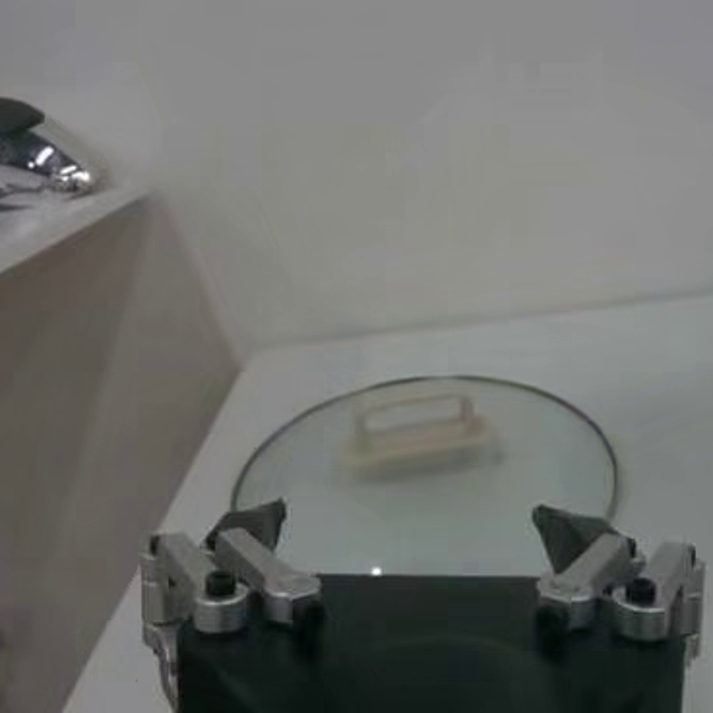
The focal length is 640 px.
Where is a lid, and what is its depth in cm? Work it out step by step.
Pixel: (413, 469)
Endpoints: (241, 476), (617, 476)
Apparent span = 617 - 241 = 376 px
Actual span ~ 28.1 cm
Depth = focal length * actual span / apparent span = 640 * 28.1 / 376 = 47.8 cm
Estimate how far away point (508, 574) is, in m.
0.381
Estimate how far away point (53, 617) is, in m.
0.935
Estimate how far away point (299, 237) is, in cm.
68.5
